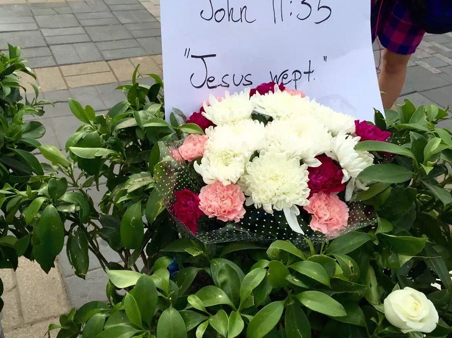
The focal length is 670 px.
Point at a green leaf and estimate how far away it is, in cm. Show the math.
Pixel: (48, 238)
Edges: (45, 271), (51, 205)
Size in the image = √((51 - 45)² + (271 - 205)²) = 66 px
True size ≈ 9.8 cm
Depth = focal length · true size / size in the image = 670 · 9.8 / 66 = 99.5 cm
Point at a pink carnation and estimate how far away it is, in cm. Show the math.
Pixel: (222, 202)
Edges: (199, 193), (244, 209)
Size in the image = √((244 - 199)² + (209 - 193)²) = 48 px
True size ≈ 6.5 cm
Depth = focal length · true size / size in the image = 670 · 6.5 / 48 = 90.7 cm
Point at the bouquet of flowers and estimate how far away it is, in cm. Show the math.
Pixel: (268, 169)
Edges: (159, 180), (374, 158)
Size in the image = √((374 - 159)² + (180 - 158)²) = 216 px
True size ≈ 30.1 cm
Depth = focal length · true size / size in the image = 670 · 30.1 / 216 = 93.4 cm
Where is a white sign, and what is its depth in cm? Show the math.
Pixel: (268, 37)
Edges: (161, 26), (370, 48)
Size in the image = √((370 - 161)² + (48 - 26)²) = 210 px
True size ≈ 34.9 cm
Depth = focal length · true size / size in the image = 670 · 34.9 / 210 = 111.3 cm
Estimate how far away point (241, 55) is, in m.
1.10
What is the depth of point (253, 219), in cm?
92.0
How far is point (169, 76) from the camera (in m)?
1.06
